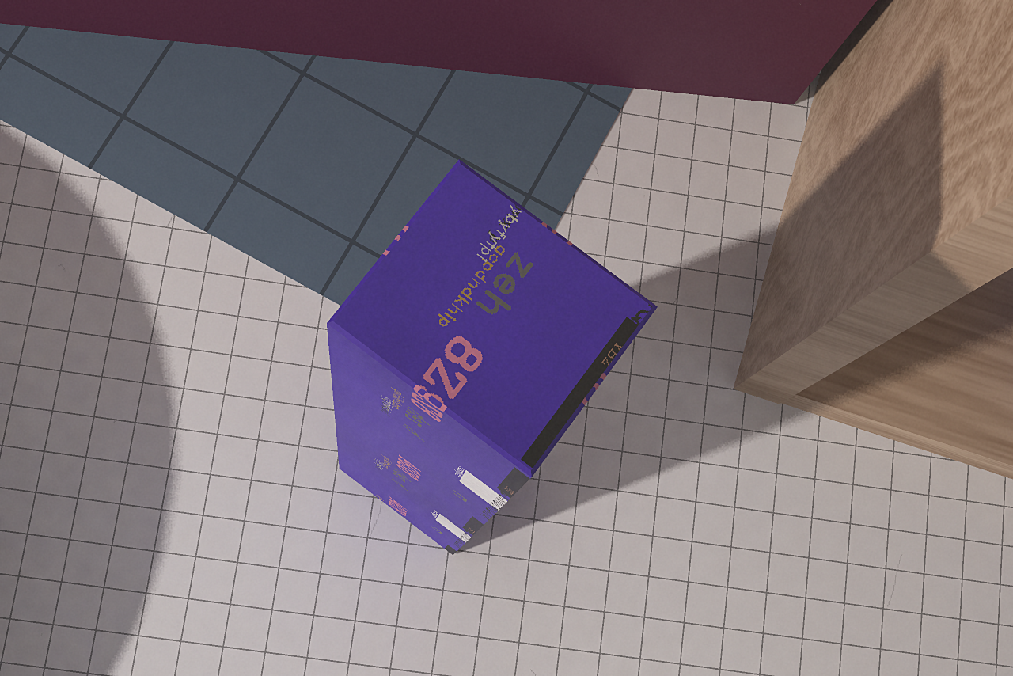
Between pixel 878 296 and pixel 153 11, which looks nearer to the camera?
pixel 878 296

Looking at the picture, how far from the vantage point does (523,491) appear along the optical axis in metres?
0.433

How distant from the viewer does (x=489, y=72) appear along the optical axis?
0.459 metres

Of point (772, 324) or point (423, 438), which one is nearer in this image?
point (423, 438)

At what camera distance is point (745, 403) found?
446mm

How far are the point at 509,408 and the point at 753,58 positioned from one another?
0.234m

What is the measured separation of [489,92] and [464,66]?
0.012 meters

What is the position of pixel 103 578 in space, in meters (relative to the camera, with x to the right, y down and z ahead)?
(-0.118, 0.070, 0.414)

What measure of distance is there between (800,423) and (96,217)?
0.228 meters

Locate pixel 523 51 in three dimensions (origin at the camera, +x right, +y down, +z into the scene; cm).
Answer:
(0.5, -8.9, 44.2)

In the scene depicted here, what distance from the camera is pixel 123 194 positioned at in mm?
440

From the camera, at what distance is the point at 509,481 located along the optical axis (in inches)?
9.98

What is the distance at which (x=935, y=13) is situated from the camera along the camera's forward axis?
0.351m

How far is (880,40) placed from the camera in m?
0.401

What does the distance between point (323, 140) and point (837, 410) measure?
18.1cm

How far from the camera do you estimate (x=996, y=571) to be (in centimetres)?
44.3

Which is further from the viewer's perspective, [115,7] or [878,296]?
[115,7]
